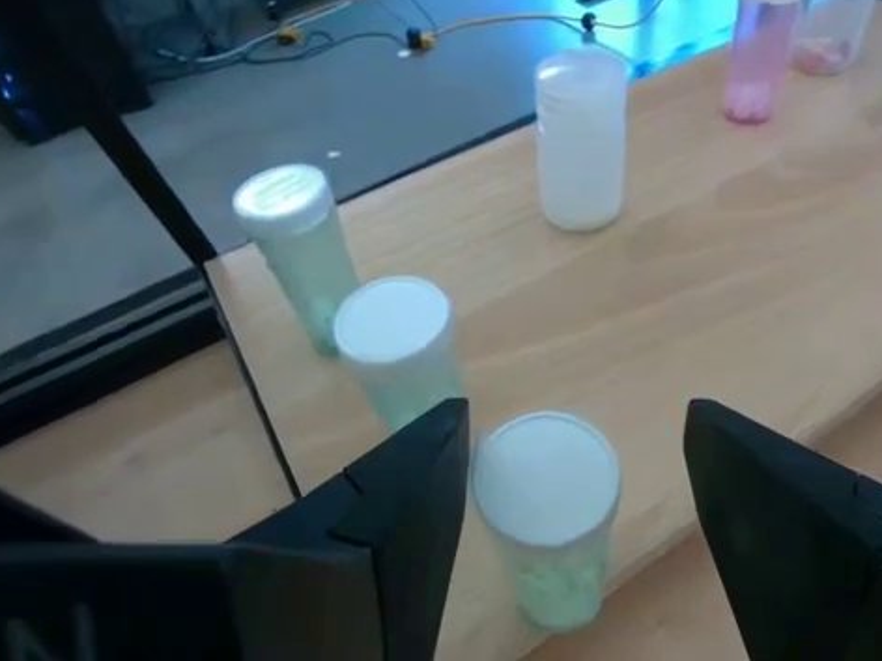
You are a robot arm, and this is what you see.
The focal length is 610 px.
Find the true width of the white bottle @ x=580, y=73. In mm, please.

about 32 millimetres

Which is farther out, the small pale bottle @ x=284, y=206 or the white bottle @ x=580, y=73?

the white bottle

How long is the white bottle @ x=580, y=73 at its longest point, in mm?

about 66 millimetres

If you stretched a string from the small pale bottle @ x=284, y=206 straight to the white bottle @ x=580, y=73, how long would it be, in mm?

about 110 millimetres

